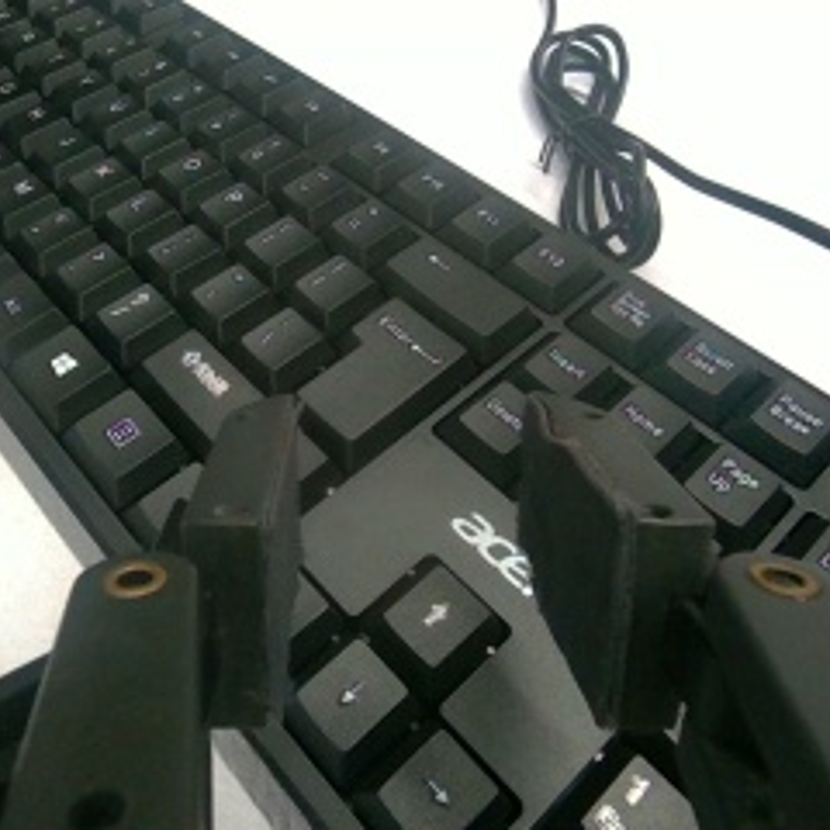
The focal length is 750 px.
- the arrow keys camera range: 0.119 m
- width of one of the arrow keys: 0.017 m
